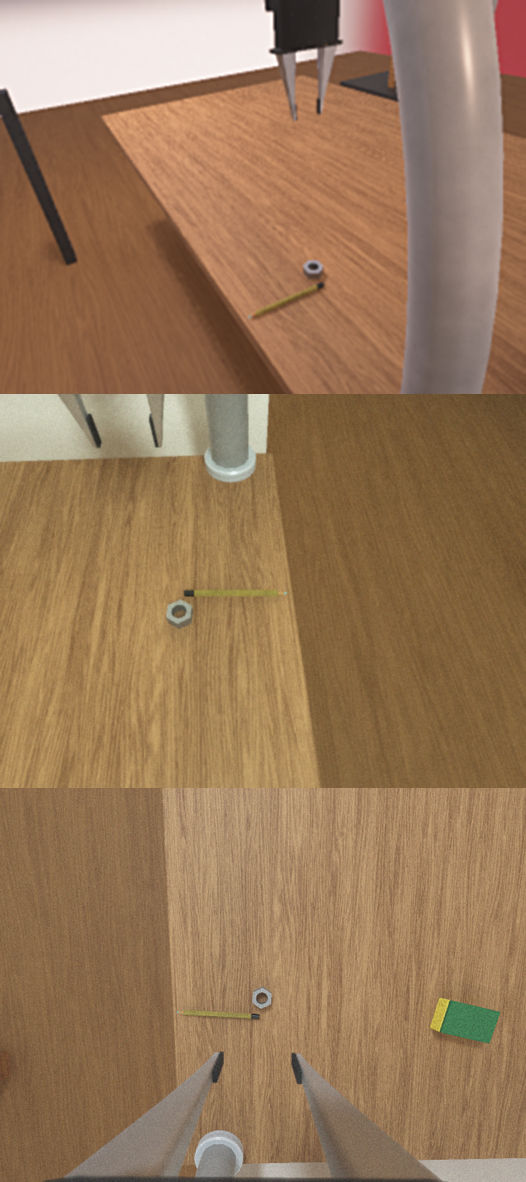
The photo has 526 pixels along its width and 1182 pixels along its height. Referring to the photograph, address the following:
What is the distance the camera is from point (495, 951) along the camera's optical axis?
43.1 centimetres

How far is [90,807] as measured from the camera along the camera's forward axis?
1.012m

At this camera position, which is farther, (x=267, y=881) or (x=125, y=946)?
(x=125, y=946)

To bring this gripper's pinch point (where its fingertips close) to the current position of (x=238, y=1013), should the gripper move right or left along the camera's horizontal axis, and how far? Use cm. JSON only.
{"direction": "left", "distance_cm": 4.0}

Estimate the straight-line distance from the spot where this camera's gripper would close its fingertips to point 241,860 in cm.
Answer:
36.7

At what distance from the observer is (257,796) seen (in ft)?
1.291

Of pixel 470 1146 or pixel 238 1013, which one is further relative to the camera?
pixel 470 1146

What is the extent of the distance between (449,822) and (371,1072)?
45.1 cm

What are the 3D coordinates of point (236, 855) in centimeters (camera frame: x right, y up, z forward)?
(-4.3, 21.6, 40.4)

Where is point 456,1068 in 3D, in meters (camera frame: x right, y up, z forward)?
(0.365, -0.157, 0.457)

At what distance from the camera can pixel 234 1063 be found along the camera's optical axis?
0.447 m

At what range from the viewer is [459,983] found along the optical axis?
0.437 m

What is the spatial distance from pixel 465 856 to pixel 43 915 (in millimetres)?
1460

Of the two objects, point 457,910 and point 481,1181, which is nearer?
point 457,910

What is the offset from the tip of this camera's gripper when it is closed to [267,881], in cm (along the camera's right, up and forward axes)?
(1.1, 21.7, 27.1)

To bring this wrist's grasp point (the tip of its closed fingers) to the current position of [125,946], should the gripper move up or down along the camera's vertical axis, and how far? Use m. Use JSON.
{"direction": "up", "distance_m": 0.216}

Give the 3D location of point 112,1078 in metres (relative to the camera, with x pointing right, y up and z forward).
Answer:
(-0.718, -0.444, 1.154)

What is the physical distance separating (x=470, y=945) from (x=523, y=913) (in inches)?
4.07

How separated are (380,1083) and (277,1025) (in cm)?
22.5

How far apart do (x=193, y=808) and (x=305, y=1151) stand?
2.125ft

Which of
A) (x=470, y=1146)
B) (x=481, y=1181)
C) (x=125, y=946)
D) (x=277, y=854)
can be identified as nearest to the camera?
(x=277, y=854)

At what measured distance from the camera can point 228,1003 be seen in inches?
17.05

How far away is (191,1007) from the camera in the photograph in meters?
0.433

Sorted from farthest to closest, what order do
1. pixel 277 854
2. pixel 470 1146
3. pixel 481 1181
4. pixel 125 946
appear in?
pixel 125 946, pixel 481 1181, pixel 470 1146, pixel 277 854

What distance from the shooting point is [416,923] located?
16.65 inches

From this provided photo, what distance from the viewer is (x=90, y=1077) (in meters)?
1.151

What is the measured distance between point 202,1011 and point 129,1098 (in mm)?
1038
